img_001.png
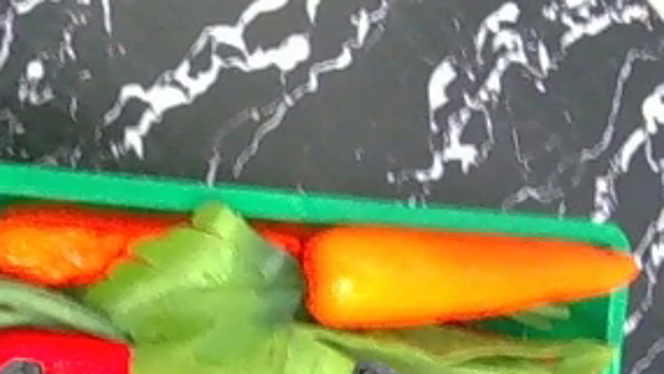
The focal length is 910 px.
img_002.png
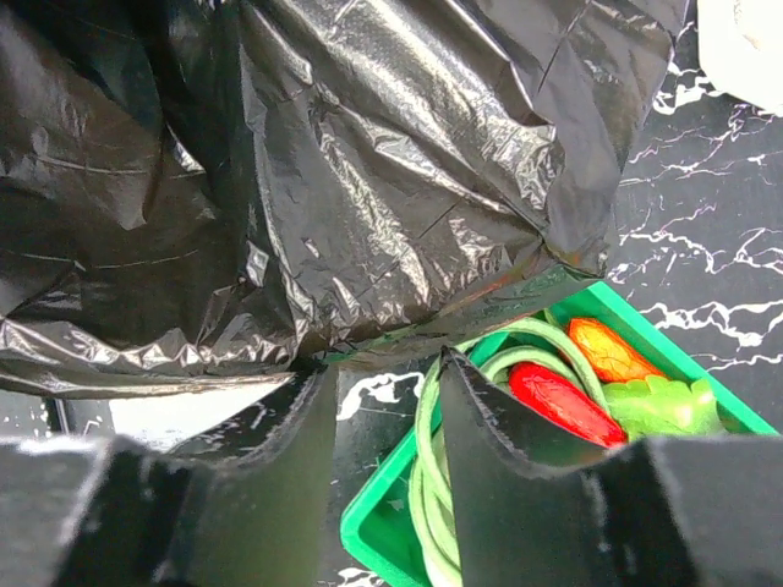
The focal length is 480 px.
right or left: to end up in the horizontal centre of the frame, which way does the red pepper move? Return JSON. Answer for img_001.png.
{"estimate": "right"}
